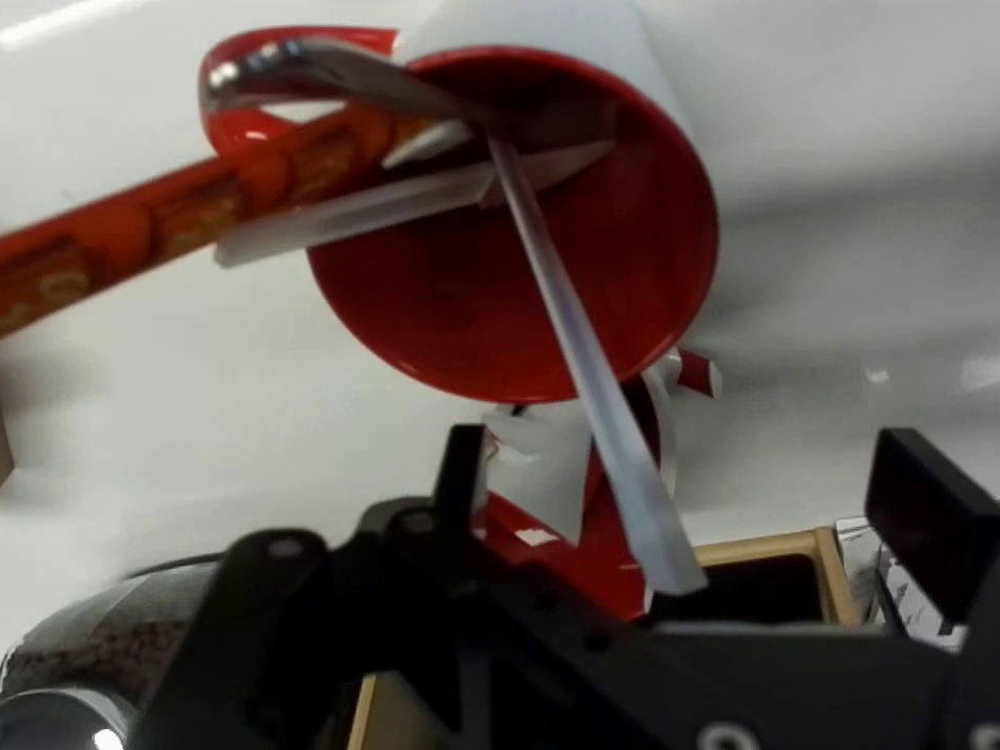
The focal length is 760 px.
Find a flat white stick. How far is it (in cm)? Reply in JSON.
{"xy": [350, 218], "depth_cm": 15.3}
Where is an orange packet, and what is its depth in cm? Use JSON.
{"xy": [99, 244], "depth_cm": 10.7}
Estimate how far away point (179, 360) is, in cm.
34.3
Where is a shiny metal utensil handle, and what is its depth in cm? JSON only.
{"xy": [329, 71], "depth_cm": 11.2}
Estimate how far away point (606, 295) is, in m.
0.203
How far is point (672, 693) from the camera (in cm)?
7.5
